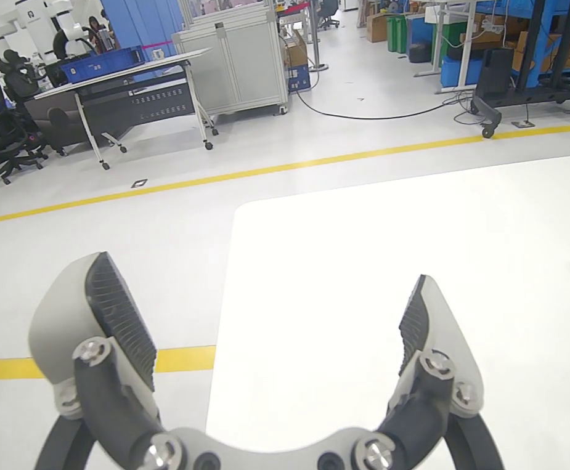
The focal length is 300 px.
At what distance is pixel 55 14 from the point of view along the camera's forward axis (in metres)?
3.05

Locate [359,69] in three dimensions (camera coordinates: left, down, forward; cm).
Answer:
(-105.4, -234.3, 436.2)

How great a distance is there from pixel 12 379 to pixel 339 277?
1.58m

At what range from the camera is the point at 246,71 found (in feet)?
10.45

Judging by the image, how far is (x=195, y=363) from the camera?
3.544ft

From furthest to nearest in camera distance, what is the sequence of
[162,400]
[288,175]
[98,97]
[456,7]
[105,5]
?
[105,5] → [456,7] → [98,97] → [288,175] → [162,400]

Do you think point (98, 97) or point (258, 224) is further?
point (98, 97)

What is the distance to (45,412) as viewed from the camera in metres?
1.00

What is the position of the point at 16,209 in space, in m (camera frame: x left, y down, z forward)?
(2.411, -0.238, 2.518)

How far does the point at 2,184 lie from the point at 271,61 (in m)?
3.25

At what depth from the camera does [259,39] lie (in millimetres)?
3018

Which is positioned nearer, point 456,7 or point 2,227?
point 2,227

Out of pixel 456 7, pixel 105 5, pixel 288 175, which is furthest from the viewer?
pixel 105 5

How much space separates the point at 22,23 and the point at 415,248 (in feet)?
15.94

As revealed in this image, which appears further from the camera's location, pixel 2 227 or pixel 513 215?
pixel 2 227

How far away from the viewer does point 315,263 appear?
39.8 centimetres

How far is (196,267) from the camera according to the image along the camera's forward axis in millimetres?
1536

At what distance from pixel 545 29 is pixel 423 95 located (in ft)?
3.41

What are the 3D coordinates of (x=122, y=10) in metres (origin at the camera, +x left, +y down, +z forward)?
(3.132, -4.353, 5.739)

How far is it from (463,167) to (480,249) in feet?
5.83

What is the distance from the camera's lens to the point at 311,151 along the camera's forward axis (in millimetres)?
2437

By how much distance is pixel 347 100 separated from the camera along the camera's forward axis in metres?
3.35

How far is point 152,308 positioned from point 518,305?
1400mm
